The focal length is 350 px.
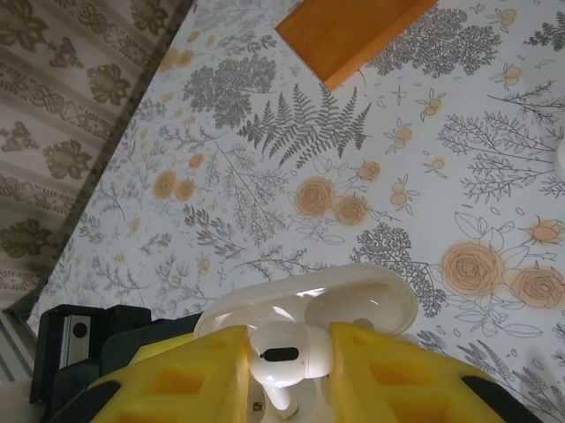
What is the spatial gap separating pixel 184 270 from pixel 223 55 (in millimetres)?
293

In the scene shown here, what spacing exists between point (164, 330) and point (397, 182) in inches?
9.34

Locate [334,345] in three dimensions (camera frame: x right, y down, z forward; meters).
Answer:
(0.012, 0.033, 0.085)

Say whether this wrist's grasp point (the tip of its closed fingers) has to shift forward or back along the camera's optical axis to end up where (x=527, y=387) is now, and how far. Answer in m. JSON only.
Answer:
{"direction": "forward", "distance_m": 0.123}

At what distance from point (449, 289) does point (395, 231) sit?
0.06 metres

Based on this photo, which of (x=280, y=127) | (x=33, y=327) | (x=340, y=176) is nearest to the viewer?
(x=340, y=176)

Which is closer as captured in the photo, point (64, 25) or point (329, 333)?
point (329, 333)

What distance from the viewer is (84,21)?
514mm

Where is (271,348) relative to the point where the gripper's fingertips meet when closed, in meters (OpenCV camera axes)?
(-0.005, -0.001, -0.007)

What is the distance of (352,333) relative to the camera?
0.08m

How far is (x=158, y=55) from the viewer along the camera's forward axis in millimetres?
616

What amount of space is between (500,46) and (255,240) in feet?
0.92

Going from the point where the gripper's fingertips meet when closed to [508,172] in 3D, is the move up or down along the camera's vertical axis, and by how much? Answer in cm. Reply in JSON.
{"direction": "up", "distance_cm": 6.5}

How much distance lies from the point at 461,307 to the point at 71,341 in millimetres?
240

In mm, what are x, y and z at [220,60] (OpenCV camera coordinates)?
(-89, -207, 470)

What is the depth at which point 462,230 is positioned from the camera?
26.2 centimetres

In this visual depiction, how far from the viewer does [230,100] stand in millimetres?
433

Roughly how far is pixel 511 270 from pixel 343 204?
0.455 feet

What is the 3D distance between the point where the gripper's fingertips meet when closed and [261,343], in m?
0.01

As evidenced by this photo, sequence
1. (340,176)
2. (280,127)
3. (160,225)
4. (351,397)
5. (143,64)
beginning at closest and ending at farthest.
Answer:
(351,397) → (340,176) → (280,127) → (160,225) → (143,64)

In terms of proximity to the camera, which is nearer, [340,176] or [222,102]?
[340,176]

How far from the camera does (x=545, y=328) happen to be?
0.22 metres

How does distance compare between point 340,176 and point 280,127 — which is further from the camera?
point 280,127

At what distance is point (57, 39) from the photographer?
49.6 centimetres

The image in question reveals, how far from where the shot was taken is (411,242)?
0.909ft

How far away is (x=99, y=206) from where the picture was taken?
504mm

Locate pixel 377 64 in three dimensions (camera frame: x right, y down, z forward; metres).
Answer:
(0.093, -0.147, 0.344)
